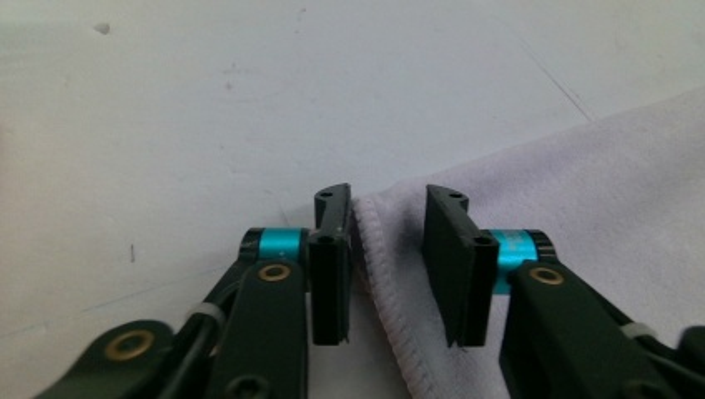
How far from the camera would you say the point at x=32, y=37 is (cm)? 13.4 centimetres.
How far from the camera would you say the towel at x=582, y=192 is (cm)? 13.1 centimetres.
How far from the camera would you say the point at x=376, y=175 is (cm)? 12.7 centimetres.
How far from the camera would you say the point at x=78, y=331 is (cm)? 8.7 centimetres.
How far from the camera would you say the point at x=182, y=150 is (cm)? 11.9 centimetres.
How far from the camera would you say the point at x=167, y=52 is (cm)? 14.2 centimetres.
